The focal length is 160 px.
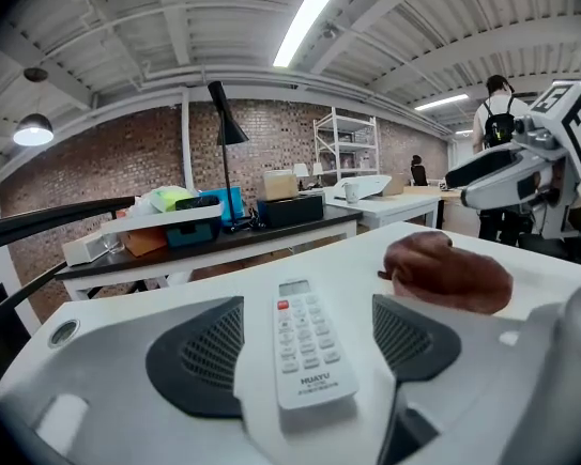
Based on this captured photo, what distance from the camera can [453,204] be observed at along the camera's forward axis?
10.268ft

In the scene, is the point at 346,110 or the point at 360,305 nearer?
the point at 360,305

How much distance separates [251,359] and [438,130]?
725.2 centimetres

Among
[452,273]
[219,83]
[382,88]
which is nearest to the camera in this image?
[452,273]

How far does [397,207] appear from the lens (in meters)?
0.565

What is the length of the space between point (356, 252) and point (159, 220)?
0.485 metres

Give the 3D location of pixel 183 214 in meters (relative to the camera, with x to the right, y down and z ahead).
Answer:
(-0.288, -0.044, 0.400)

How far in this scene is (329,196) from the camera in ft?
3.009

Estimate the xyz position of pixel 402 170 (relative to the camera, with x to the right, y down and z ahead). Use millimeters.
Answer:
(3157, -1737, 3741)

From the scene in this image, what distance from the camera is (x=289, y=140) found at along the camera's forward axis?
2572 millimetres

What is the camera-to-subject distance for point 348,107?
8.881 feet

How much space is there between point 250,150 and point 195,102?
4.022ft

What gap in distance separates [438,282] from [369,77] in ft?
13.211

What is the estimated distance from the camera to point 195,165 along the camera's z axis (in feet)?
7.273

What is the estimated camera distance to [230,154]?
7.689ft

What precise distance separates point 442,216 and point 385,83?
3.004 m

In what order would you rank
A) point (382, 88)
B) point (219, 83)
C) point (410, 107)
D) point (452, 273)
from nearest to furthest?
point (452, 273) → point (219, 83) → point (382, 88) → point (410, 107)

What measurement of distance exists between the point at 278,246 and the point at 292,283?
32.6 centimetres

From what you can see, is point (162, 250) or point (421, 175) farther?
point (421, 175)

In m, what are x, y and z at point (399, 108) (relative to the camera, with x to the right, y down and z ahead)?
(2.588, -3.008, 2.748)

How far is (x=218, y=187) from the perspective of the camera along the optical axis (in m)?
2.408

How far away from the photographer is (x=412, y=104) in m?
2.834
